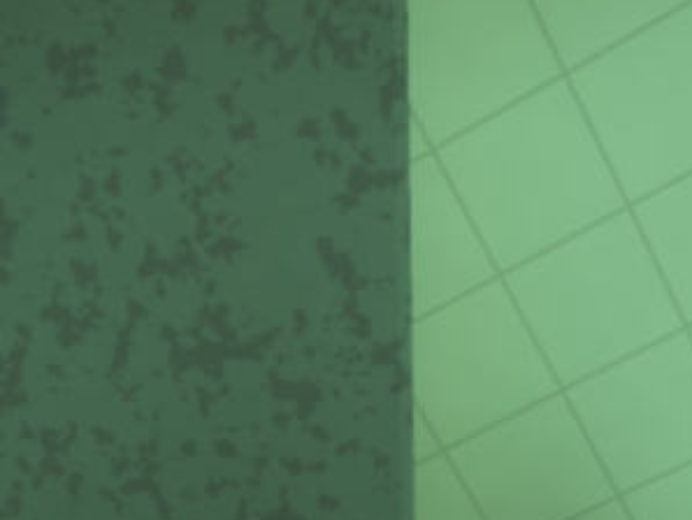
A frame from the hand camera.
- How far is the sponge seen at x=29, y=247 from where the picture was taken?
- Roughly 7 cm from the viewpoint.
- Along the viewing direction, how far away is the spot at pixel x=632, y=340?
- Around 9 cm.
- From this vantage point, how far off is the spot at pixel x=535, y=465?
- Looks like 10 cm.
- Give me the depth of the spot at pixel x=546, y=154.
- The depth is 9 cm.
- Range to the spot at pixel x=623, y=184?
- Approximately 9 cm.
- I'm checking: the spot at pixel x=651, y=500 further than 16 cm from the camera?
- no
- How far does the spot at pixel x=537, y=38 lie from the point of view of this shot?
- The depth is 9 cm.
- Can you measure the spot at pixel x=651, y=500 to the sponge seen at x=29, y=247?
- 7 cm or so.
